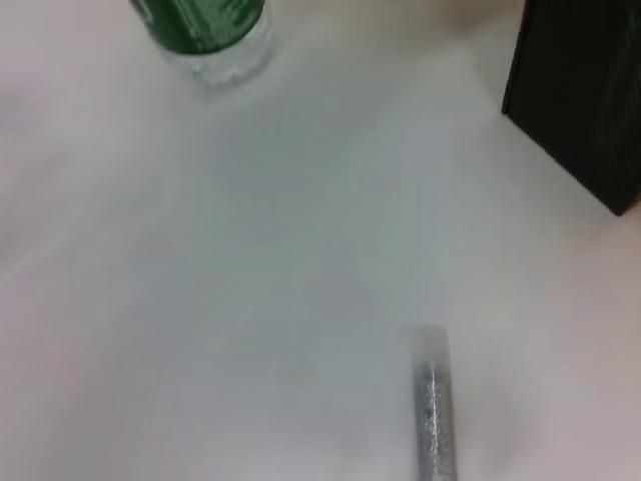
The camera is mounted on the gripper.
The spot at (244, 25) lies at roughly 0.278m from the camera.
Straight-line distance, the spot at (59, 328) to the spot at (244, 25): 0.160m.
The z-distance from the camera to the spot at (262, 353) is 0.259m.
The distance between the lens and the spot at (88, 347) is 0.270m.
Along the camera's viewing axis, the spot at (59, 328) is 0.275m out.
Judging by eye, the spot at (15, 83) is 0.329m from the camera.
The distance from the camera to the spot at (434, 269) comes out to 0.262m.
